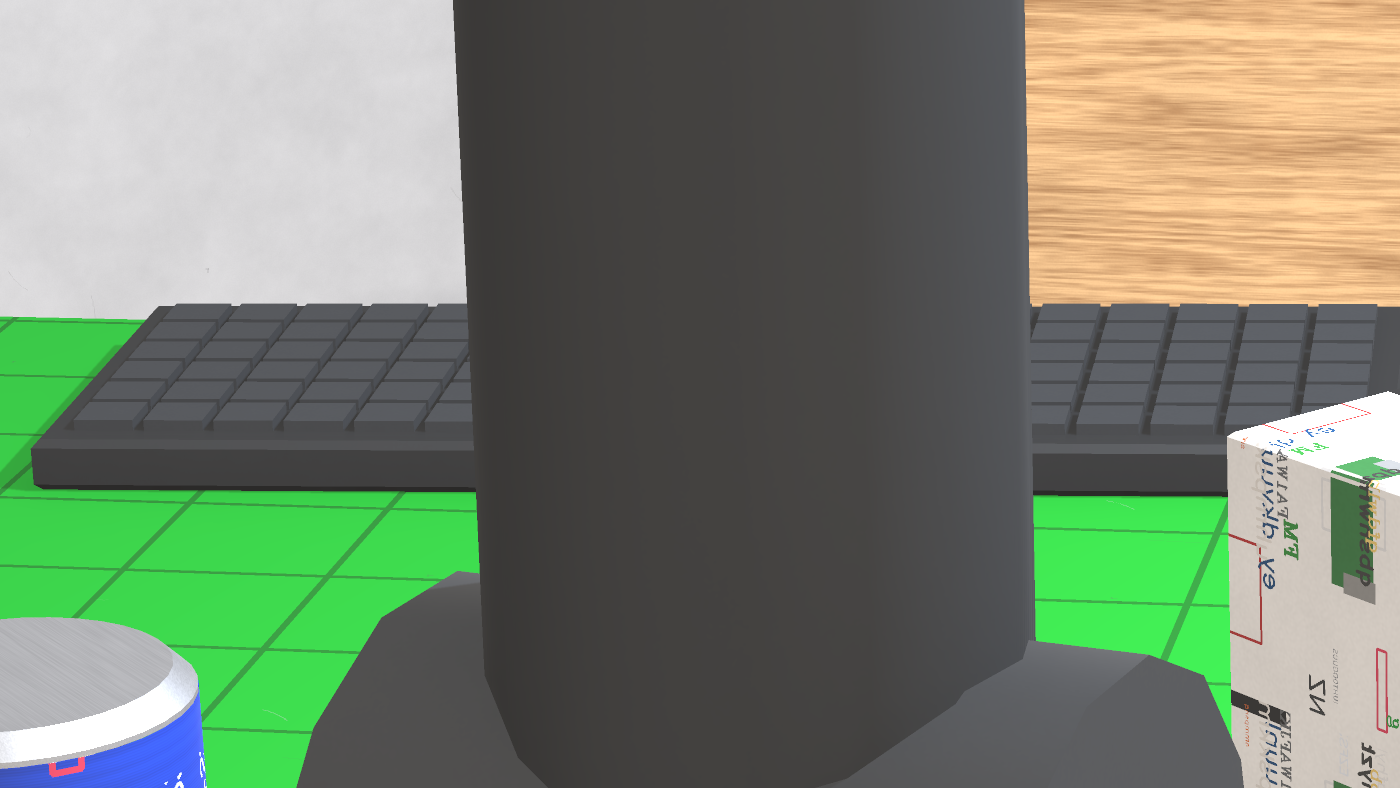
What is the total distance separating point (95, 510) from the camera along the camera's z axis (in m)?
1.398

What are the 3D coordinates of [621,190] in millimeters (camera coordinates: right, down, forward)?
(-9, -23, 607)

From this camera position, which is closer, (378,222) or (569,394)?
(569,394)

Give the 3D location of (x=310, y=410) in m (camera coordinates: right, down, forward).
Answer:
(-0.103, 0.004, 1.417)

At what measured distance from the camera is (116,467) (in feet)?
4.626

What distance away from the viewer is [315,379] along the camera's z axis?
1445mm

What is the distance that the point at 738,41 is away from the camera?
1.967 ft

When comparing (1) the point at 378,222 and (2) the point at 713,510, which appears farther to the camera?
(1) the point at 378,222

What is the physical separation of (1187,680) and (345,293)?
133.40 inches

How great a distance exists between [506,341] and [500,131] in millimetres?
25

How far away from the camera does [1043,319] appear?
146.9 cm

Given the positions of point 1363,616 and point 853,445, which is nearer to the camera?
point 853,445

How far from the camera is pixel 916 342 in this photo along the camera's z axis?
0.615m

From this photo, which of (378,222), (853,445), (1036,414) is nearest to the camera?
(853,445)

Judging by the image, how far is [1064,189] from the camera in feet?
7.153

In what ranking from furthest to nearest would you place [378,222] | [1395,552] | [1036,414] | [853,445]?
[378,222]
[1036,414]
[1395,552]
[853,445]

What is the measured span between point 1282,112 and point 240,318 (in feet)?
2.441

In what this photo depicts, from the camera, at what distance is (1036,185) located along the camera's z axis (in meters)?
2.183

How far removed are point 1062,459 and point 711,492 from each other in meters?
0.761

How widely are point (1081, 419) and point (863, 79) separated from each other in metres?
0.781

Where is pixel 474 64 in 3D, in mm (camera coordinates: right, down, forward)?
(-26, -38, 623)

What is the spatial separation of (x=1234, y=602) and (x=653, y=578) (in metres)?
0.290

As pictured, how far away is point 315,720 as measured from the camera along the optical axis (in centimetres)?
123.9
